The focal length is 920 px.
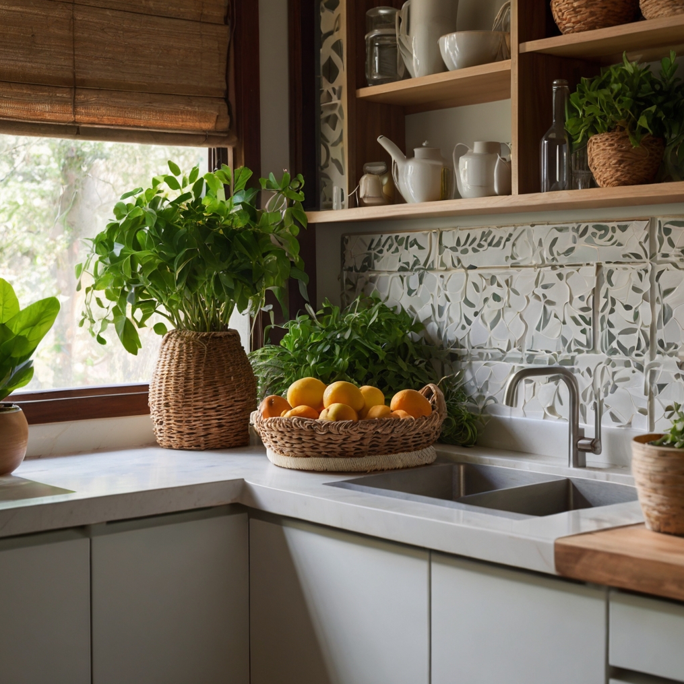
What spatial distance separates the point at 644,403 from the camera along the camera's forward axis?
1.98m

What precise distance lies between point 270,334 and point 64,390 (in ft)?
1.88

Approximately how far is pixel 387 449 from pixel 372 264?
0.73 meters

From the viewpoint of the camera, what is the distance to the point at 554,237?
2.15 meters

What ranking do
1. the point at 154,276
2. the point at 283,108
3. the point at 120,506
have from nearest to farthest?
1. the point at 120,506
2. the point at 154,276
3. the point at 283,108

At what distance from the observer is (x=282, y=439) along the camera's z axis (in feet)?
6.60

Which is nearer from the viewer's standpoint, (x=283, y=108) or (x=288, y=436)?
(x=288, y=436)

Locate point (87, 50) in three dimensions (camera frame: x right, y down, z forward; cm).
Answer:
(-62, -71, 225)

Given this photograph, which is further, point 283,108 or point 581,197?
point 283,108

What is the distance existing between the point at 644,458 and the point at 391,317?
1.06 m

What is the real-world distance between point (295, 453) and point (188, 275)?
50cm

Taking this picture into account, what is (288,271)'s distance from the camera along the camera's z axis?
2.26 metres

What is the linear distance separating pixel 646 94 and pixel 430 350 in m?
0.89

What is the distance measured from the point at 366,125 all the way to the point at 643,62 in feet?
2.42

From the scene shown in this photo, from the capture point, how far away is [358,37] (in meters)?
2.39

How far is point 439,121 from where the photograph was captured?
2.43 meters

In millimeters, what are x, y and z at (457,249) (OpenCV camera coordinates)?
(298, -237, 2362)

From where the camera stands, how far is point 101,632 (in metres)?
1.73

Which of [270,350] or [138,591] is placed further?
[270,350]

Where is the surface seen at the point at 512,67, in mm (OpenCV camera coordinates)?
(362, -584, 1956)

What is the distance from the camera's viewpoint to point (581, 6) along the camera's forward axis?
185 centimetres

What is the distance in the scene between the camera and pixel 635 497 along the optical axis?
1823mm

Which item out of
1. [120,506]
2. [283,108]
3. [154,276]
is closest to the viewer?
[120,506]
